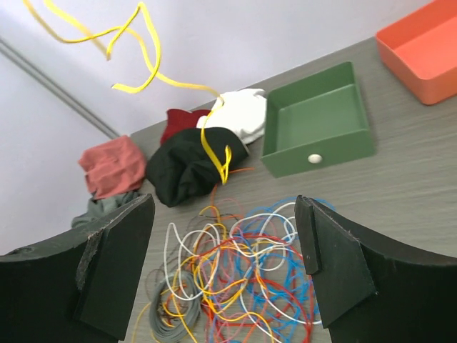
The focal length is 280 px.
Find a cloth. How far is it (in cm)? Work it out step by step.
Pixel: (113, 164)
Opposite edges: (85, 178), (144, 157)
Span in the image = sqrt((144 - 85)^2 + (178 - 157)^2) = 63 px
True span: about 17.1 cm
Depth = focal length * true span / span in the image = 280 * 17.1 / 63 = 76.0 cm
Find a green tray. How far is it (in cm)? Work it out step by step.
Pixel: (316, 116)
Opposite edges: (265, 133), (364, 107)
Span in the image = sqrt((364 - 265)^2 + (133 - 107)^2) = 102 px
True span: about 19.1 cm
Depth = focal length * true span / span in the image = 280 * 19.1 / 102 = 52.4 cm
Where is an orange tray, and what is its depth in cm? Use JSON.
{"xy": [418, 46], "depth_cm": 53.4}
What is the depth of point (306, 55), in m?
0.690
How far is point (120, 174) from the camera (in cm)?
78.6
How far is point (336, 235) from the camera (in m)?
0.099
